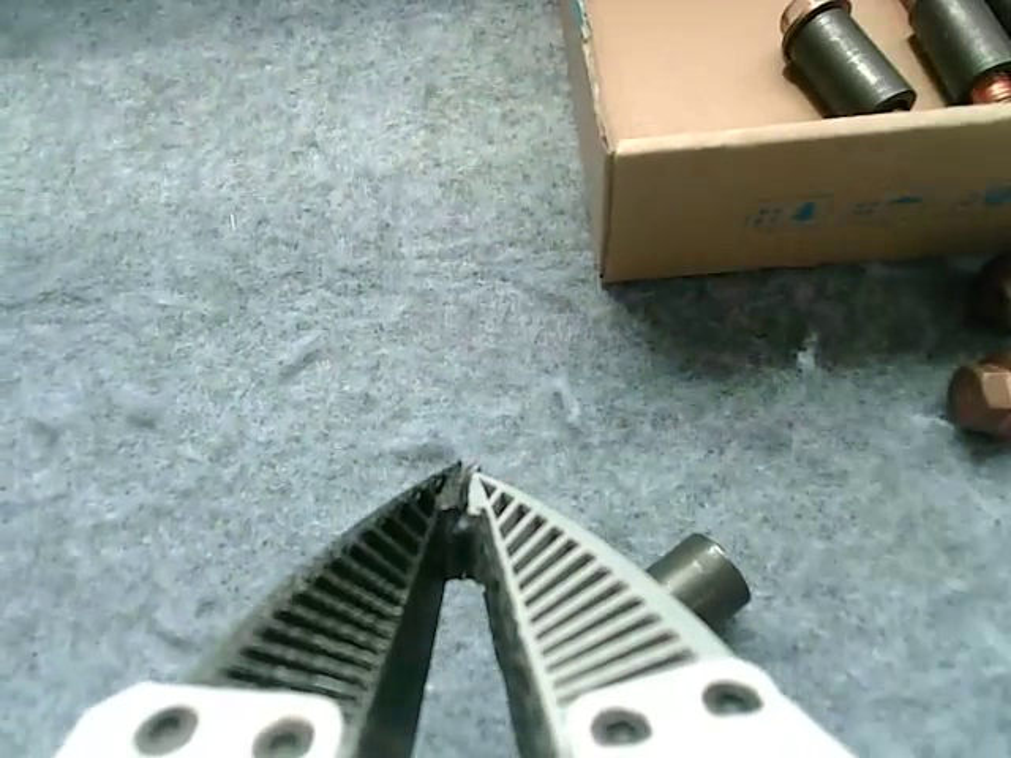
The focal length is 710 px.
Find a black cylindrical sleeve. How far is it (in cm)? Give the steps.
Location: (703, 577)
Opposite edges: (673, 549), (736, 611)
Apparent span = sqrt((736 - 673)**2 + (611 - 549)**2) = 88 px
True span ~ 1.7 cm
Depth = focal length * true span / apparent span = 710 * 1.7 / 88 = 13.7 cm
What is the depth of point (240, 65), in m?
0.24
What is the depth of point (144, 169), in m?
0.22
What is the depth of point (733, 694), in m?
0.08
